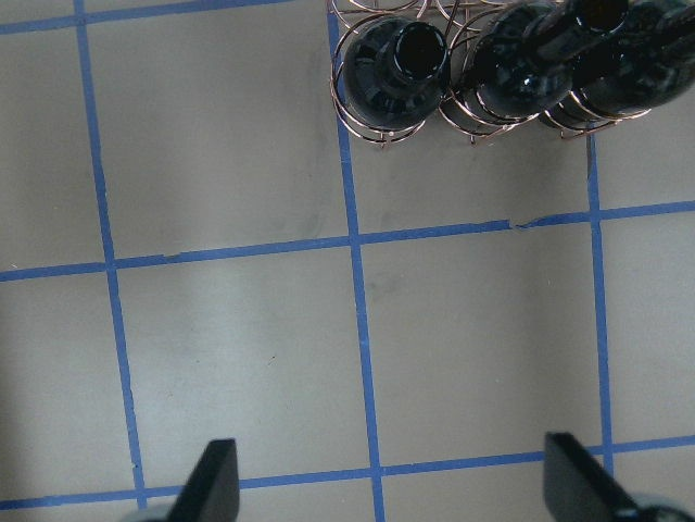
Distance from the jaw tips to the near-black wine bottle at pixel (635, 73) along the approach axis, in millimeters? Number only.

178

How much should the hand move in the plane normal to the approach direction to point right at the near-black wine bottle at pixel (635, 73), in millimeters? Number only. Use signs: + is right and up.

[172, 164]

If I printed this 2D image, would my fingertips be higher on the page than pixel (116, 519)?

yes

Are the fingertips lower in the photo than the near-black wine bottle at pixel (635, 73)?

yes

